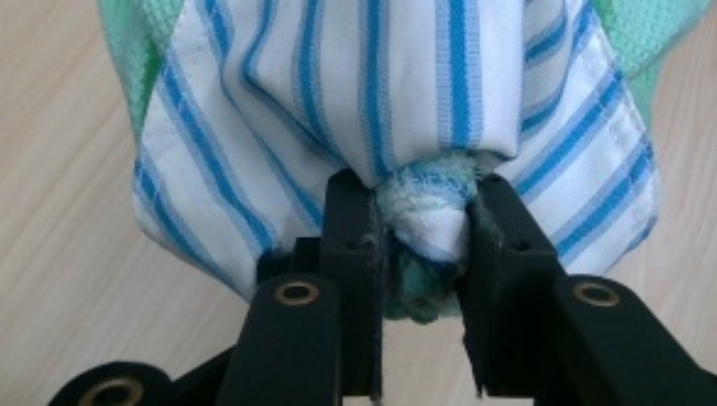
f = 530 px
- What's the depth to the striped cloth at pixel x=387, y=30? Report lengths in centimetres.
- 8.4 centimeters
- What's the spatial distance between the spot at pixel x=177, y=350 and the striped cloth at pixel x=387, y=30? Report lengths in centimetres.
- 21.2 centimeters
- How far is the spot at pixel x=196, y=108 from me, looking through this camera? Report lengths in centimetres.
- 10.1 centimeters
